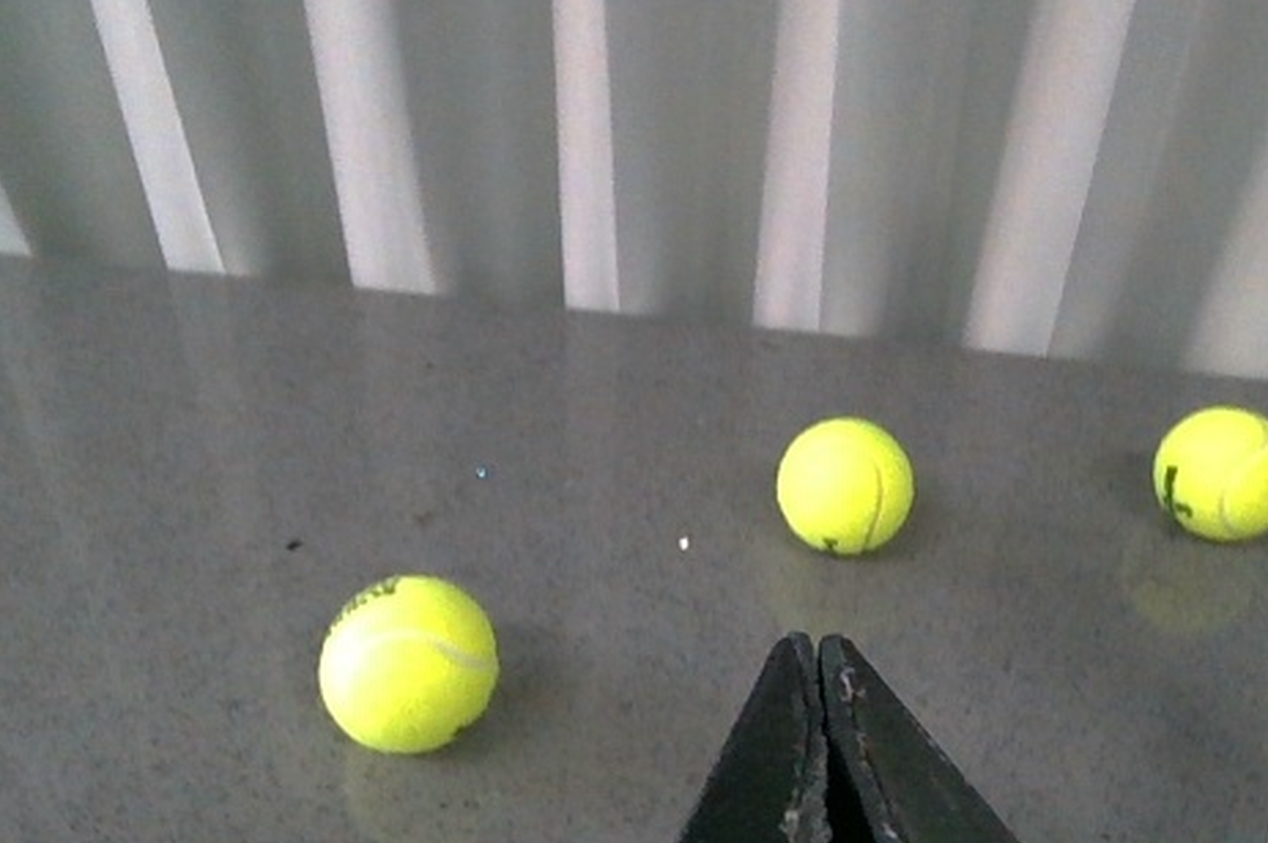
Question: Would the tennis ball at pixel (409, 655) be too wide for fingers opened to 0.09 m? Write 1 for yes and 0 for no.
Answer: 0

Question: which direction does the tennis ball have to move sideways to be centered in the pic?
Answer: Right

